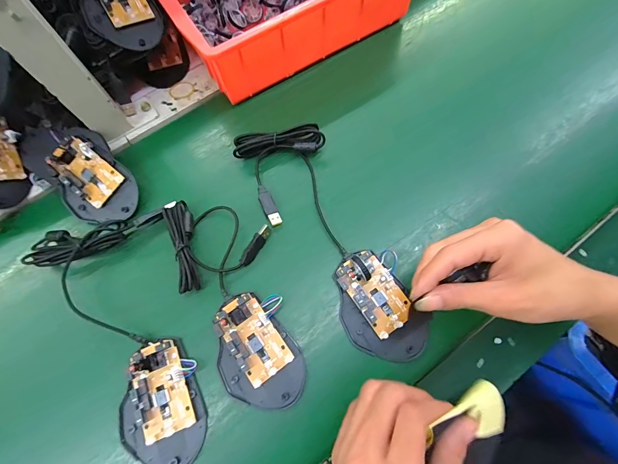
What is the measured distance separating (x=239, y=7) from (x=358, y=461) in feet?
1.70

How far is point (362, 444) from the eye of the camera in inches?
8.11

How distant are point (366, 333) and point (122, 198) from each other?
0.29 metres

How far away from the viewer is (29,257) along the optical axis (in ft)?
1.06

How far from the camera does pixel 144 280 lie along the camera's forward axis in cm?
35.3

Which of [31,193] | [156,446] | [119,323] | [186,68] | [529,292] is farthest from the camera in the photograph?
[186,68]

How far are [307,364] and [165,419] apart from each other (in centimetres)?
13.3

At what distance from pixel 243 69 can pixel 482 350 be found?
0.38 m

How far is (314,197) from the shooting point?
1.163 feet

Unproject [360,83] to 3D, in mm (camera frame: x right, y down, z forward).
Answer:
(76, -221, 479)

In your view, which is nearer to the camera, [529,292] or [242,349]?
[529,292]

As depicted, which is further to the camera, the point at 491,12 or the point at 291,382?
the point at 491,12

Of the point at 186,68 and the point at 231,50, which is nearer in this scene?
the point at 231,50

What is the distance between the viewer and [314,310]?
32.0 centimetres

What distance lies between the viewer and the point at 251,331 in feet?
1.00

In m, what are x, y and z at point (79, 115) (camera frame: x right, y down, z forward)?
(-0.241, -0.122, 0.338)

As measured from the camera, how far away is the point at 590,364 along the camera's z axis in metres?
0.36

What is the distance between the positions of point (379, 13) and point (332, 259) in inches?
12.57

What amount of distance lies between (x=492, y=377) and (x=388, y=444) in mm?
154

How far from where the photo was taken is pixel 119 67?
377mm

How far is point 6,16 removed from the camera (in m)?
0.24

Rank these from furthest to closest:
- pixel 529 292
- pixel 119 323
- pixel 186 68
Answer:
pixel 186 68
pixel 119 323
pixel 529 292

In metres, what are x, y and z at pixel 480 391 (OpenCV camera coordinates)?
(0.140, 0.130, 0.262)
